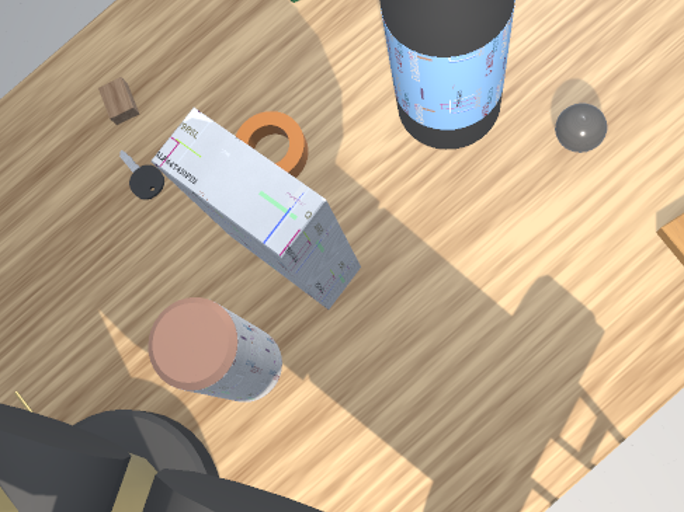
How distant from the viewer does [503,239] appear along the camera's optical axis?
582mm

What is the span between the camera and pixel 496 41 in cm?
46.1

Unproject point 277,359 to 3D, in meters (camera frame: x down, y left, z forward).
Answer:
(0.071, 0.045, 0.562)

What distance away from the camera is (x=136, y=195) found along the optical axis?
0.62 metres

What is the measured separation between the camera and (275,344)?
576 mm

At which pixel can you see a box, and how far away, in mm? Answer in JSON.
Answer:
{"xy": [260, 206], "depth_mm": 428}

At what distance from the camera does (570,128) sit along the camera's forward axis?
1.841 ft

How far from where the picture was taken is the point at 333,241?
487 millimetres

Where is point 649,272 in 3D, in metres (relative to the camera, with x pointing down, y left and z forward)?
(0.011, -0.206, 0.564)

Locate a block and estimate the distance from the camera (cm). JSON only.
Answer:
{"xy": [118, 101], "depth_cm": 63.1}

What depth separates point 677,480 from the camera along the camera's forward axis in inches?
47.58

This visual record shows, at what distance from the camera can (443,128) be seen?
561 millimetres
